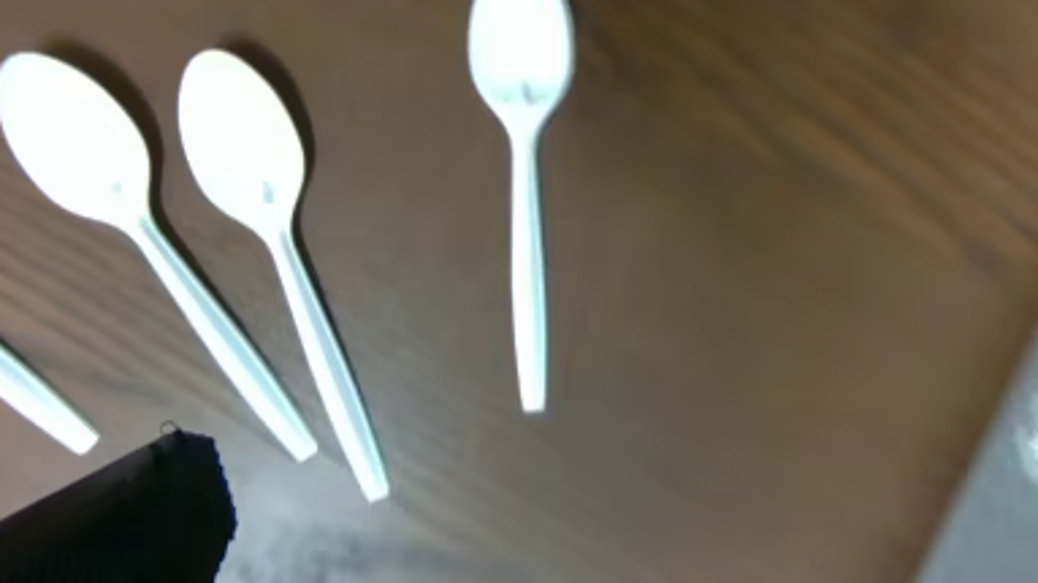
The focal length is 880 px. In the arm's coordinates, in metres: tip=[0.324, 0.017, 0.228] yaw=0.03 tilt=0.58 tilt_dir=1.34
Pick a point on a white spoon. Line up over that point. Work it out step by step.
White spoon: at (521, 20)
Going straight down, the gripper lands at: (518, 323)
Offset right in the image ≈ -0.002 m
Offset up in the image ≈ 0.112 m
Image right, in the arm's axes = (cos(yaw), sin(yaw)) = (cos(0.03), sin(0.03)) = (1.000, 0.030)
Image up, in the arm's axes = (-sin(yaw), cos(yaw)) = (-0.030, 1.000)
Move = offset right * image right + offset up * image up = -0.002 * (1.000, 0.030) + 0.112 * (-0.030, 1.000) = (-0.005, 0.112) m
Goal = tip + move = (0.324, 0.017) + (-0.005, 0.112) = (0.319, 0.129) m
Distance to move = sqrt((-0.005)^2 + 0.112^2) = 0.112 m
Lined up already (within 0.02 m)? 0.112 >= 0.02, so no
